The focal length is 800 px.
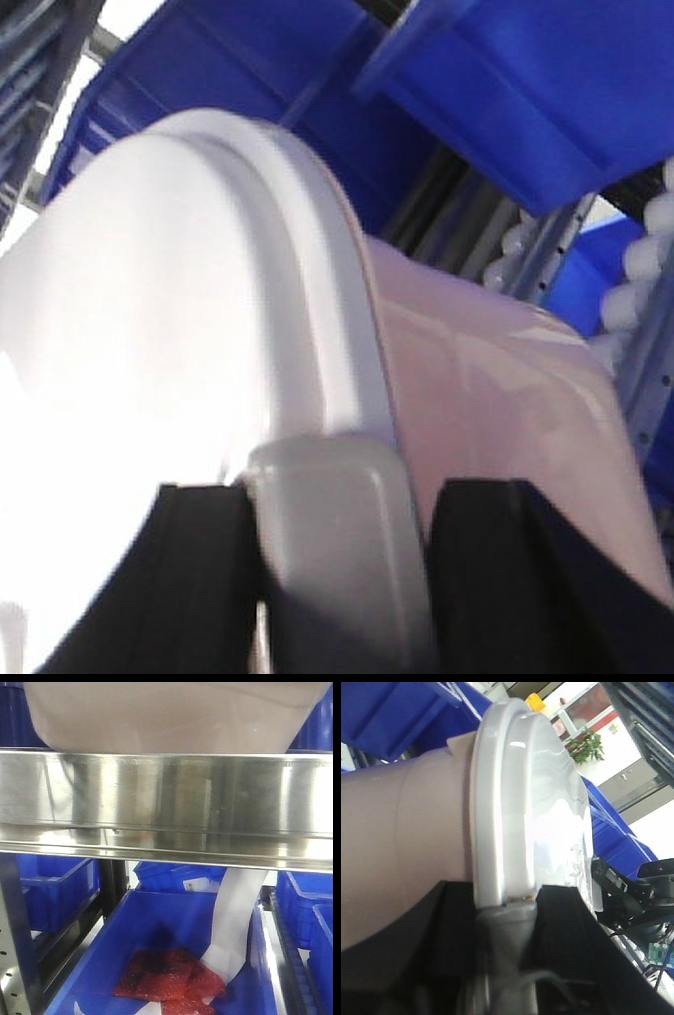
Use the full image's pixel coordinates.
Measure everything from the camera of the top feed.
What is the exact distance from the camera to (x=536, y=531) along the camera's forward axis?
0.096 m

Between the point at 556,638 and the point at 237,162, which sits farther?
the point at 237,162

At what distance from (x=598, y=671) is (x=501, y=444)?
0.100m

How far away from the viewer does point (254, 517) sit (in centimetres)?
10.5

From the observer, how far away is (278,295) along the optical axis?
0.438 ft

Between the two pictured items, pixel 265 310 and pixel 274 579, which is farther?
pixel 265 310

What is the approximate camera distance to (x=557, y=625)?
3.28 inches

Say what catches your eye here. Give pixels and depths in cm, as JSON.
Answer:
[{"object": "bin", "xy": [498, 396], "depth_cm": 17.9}]

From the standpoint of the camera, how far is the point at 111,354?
16.9 centimetres

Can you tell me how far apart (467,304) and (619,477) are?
5.5cm

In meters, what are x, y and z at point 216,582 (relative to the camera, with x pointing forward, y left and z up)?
(0.086, 0.013, -0.026)

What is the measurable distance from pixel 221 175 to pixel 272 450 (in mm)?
62

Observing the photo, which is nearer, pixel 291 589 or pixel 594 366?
pixel 291 589

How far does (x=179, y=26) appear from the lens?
0.817m

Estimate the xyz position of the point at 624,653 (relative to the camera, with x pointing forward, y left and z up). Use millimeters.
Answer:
(71, -25, -28)

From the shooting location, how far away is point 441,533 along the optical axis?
9.9 centimetres

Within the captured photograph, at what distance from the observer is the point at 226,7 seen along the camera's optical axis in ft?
2.811

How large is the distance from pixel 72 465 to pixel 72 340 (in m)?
0.029
